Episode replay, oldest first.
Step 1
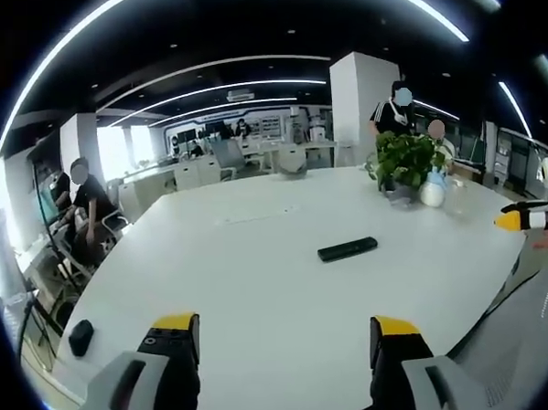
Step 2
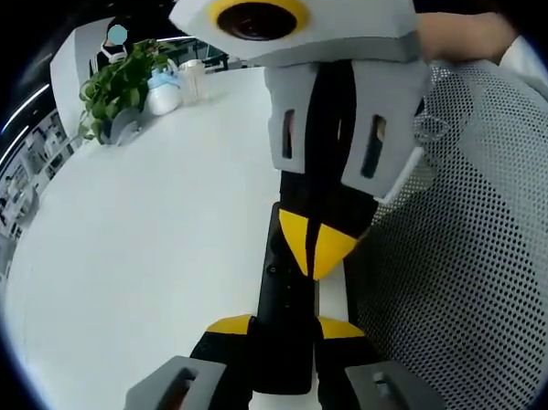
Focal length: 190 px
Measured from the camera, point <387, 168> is 67 mm away.
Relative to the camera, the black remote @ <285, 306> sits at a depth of 110 mm.
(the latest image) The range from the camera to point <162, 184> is 235 mm.
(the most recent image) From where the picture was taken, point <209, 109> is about 420 mm away.
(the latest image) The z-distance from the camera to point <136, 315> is 125 mm.
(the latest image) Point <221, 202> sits 205 mm from the camera.
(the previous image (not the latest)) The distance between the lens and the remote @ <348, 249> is 411 mm.
